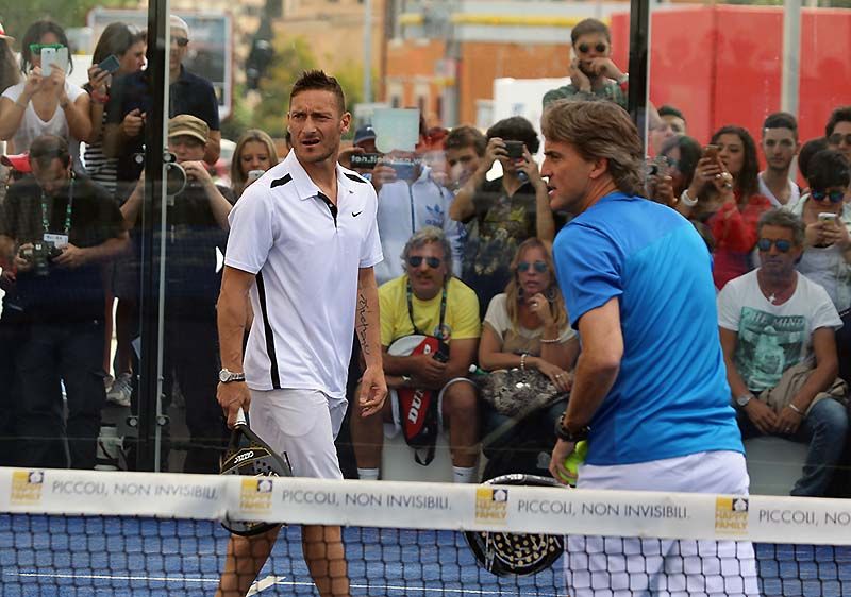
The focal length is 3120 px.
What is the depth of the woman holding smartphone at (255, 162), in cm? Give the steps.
Edge pixels: (230, 186), (275, 147)
Real size across the line of sight ~ 32.0 cm
Size in pixels = sqrt((275 - 230)**2 + (186 - 147)**2) = 60 px
Distance from the camera = focal length * real size / size in pixels = 3120 * 32.0 / 60 = 1664.0 cm
